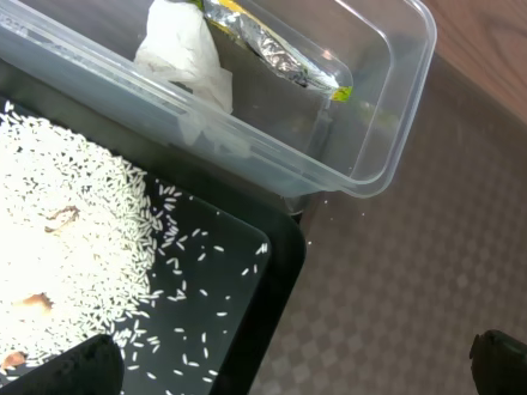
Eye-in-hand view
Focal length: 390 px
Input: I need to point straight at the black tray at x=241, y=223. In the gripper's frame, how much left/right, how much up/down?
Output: Left: 38 millimeters, then down: 56 millimeters
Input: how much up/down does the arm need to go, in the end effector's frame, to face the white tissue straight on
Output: Up: 54 millimeters
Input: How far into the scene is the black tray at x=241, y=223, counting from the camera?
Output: ~283 millimeters
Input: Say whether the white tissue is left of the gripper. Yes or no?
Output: Yes
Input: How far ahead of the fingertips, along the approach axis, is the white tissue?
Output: ~198 millimeters
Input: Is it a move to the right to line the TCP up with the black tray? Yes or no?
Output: No
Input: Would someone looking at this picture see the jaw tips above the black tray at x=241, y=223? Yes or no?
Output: No
